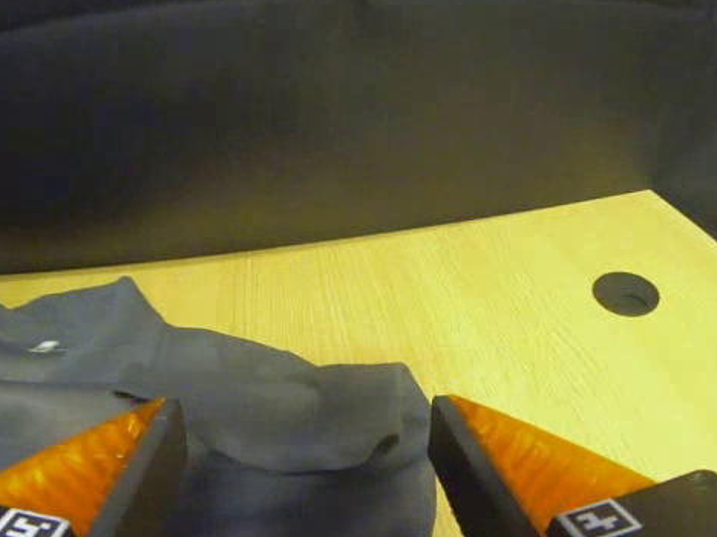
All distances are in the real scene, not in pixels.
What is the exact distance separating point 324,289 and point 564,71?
0.251m

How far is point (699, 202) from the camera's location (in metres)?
0.445

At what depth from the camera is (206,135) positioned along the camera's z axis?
0.943ft

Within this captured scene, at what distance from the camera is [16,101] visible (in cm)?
22.6

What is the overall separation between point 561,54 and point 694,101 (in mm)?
187

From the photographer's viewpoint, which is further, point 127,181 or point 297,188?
point 297,188

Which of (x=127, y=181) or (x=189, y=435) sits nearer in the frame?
(x=189, y=435)

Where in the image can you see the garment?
(199,403)

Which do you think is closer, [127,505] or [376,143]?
[127,505]

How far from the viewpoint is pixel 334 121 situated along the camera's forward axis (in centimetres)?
30.1

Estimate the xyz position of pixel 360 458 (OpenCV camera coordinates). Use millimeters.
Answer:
(4, 104, 221)

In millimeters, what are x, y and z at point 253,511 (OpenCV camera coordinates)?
(-43, 130, 198)

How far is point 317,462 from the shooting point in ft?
0.721

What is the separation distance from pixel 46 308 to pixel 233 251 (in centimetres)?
16.0

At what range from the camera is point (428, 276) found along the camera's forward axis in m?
0.359

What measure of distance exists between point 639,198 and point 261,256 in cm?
37.0

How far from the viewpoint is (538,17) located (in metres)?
0.263

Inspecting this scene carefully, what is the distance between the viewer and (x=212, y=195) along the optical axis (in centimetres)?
33.2
